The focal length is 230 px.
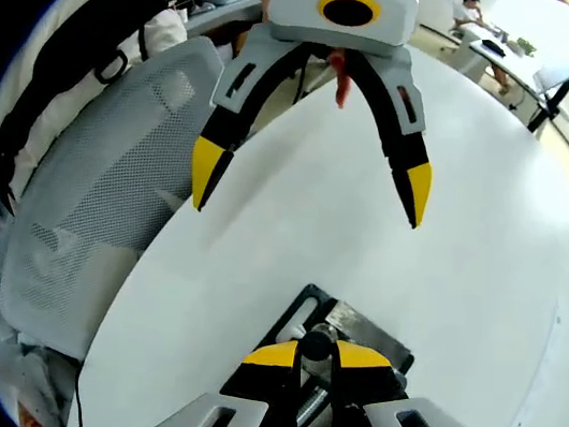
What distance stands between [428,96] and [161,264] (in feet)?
1.729

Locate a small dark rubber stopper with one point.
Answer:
[318, 340]

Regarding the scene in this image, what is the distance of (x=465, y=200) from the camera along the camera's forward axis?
244 mm

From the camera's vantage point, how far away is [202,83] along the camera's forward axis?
240 millimetres

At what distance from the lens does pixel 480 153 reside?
280 millimetres

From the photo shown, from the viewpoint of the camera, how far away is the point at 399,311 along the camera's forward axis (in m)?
0.196

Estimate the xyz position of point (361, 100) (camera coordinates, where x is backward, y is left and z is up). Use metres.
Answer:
(-0.326, -0.120, 0.189)

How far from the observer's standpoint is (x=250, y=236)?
0.241 metres

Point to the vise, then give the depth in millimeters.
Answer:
(359,333), 154 millimeters

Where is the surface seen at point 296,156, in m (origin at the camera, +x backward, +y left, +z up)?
(-0.281, -0.015, 0.073)

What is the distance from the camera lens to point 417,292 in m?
0.202

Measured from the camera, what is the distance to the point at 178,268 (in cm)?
23.1

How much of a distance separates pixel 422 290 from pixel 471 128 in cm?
34.8

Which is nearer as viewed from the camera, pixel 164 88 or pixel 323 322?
pixel 323 322

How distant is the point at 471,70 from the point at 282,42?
9.584 ft

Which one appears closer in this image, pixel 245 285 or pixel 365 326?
pixel 365 326

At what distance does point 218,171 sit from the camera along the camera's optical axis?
0.146 m

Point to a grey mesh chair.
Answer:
(90, 215)

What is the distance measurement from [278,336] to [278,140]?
0.237 meters

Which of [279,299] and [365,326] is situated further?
[279,299]
